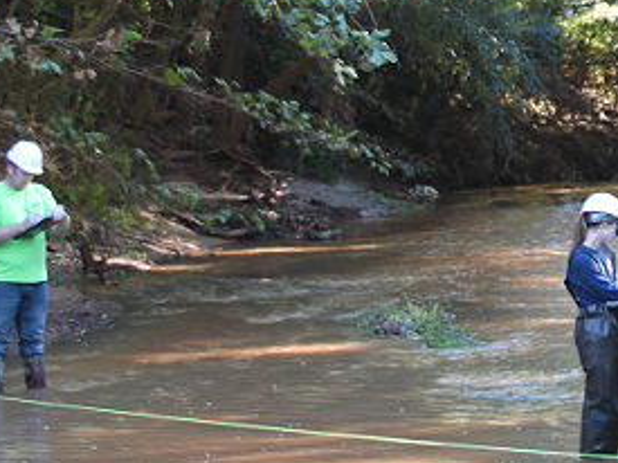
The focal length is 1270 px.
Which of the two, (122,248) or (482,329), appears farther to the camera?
(122,248)

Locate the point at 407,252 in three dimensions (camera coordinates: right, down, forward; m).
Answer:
(1.33, 0.28, 17.09)

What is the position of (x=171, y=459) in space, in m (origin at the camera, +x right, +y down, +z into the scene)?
(-0.73, 1.21, 6.90)

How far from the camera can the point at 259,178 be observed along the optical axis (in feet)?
72.1

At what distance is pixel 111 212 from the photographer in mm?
13570

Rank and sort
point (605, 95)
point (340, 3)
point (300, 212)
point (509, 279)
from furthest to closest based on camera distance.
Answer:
point (605, 95), point (300, 212), point (509, 279), point (340, 3)

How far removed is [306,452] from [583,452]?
1.49 m

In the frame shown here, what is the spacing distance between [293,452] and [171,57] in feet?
46.2

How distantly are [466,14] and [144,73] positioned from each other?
31.2 ft

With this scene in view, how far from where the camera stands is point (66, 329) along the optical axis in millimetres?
11542

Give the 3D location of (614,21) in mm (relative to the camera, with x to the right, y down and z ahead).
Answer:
(7608, -5224, 31216)

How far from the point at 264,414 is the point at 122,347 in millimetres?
2887

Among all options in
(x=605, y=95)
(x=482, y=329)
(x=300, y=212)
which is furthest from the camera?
(x=605, y=95)

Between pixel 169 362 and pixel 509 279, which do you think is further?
pixel 509 279

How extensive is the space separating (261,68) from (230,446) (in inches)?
653

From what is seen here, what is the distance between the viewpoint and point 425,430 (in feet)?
25.2

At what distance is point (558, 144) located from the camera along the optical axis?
1166 inches

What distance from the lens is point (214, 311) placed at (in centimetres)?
1267

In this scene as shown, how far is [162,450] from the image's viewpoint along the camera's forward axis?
23.3 feet

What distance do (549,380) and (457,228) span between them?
35.6 ft

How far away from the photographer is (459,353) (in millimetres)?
10357

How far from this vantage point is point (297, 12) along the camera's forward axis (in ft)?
28.7

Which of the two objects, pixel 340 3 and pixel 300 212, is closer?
pixel 340 3
